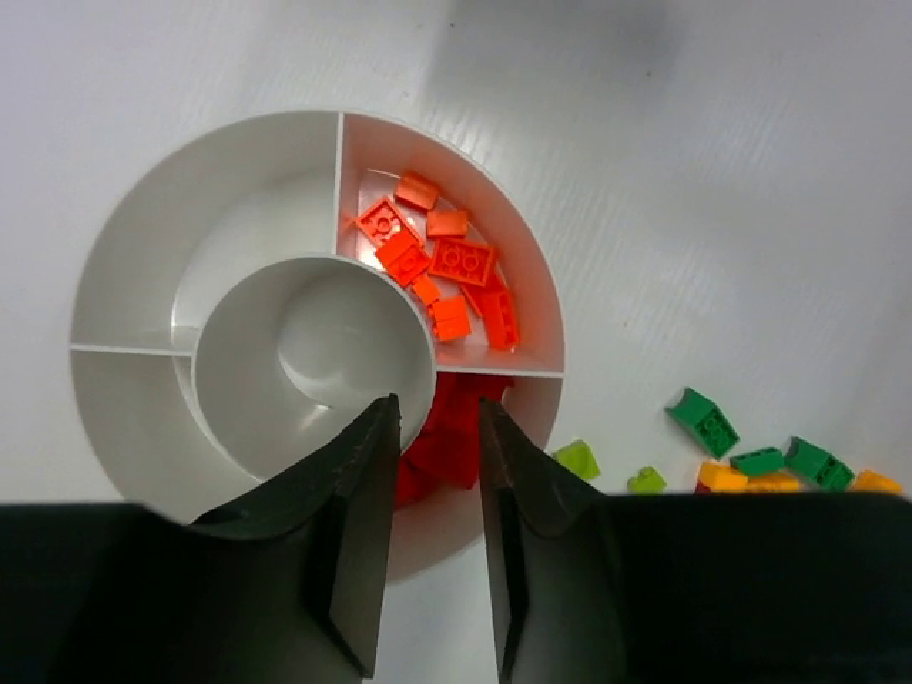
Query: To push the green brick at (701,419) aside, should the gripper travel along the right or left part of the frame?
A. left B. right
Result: B. right
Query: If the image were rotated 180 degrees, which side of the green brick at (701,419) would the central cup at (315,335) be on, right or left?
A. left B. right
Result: B. right
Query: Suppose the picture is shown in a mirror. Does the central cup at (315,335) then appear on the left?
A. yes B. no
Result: B. no
